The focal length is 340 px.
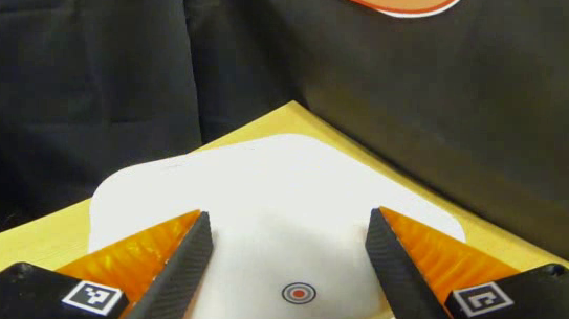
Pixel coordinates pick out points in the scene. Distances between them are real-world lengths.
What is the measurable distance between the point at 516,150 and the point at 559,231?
20.5cm

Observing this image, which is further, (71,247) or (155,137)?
(155,137)

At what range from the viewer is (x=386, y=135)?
540mm

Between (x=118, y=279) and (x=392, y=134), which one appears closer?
(x=118, y=279)

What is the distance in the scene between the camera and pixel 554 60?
0.261 m

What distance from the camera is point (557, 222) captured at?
1.244 ft

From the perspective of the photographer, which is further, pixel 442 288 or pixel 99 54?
pixel 99 54

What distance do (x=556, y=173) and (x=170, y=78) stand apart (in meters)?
0.827

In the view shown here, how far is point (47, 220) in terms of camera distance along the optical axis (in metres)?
0.460

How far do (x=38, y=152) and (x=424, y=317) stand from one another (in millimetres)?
1049

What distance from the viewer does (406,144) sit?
1.690 ft

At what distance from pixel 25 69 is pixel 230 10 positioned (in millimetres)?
528

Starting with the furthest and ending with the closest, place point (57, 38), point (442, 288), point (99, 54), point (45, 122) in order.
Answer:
point (45, 122), point (99, 54), point (57, 38), point (442, 288)

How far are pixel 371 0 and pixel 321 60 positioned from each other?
15.4 centimetres

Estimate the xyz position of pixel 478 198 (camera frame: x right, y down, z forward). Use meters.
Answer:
(0.308, 0.089, 0.481)

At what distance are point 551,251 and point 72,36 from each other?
1.081 metres

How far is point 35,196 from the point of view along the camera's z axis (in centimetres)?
92.7

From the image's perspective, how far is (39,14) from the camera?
514 mm

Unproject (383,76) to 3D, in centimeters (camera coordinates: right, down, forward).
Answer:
(14.1, -13.0, 44.7)

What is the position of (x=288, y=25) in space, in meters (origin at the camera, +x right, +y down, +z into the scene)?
(0.006, -0.251, 0.515)

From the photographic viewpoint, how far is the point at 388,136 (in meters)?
0.536

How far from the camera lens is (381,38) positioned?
1.339 ft

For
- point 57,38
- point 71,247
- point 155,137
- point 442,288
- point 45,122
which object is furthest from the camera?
point 155,137
